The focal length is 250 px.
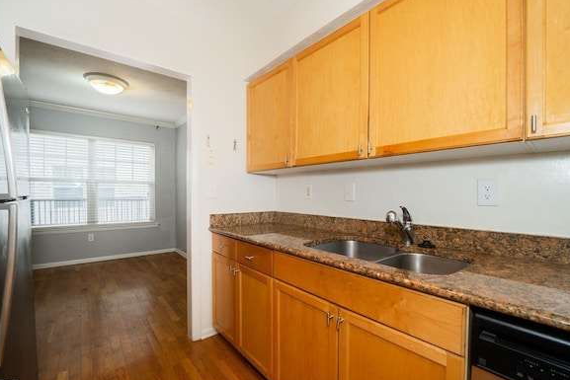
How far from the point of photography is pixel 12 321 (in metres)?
0.96

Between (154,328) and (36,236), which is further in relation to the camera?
(36,236)

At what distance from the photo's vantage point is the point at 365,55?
54.0 inches

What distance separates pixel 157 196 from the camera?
185 inches

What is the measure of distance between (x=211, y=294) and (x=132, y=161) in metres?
3.51

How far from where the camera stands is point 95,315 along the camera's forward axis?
2.38 m

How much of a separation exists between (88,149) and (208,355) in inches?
158

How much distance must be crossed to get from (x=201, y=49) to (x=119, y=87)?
63.3 inches

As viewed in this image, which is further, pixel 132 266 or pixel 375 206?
pixel 132 266

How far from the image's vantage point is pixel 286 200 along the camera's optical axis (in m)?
2.39

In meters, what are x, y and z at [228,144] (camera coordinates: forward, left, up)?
(2.22, 0.51, 0.41)

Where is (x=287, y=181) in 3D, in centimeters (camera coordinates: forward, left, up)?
(238, -2, 8)

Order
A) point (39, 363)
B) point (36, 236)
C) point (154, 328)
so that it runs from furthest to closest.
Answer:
point (36, 236)
point (154, 328)
point (39, 363)

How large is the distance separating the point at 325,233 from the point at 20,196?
67.7 inches

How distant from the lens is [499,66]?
0.98m

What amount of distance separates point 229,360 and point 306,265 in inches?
43.6

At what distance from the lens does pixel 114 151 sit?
4277 mm

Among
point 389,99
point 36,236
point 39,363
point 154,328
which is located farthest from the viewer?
point 36,236

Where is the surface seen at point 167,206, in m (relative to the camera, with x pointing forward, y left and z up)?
(4.82, 2.32, -0.33)

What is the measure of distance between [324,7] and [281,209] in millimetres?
1614

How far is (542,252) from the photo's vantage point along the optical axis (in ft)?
3.69

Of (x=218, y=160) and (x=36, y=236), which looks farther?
(x=36, y=236)

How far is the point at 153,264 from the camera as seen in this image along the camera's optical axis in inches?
161
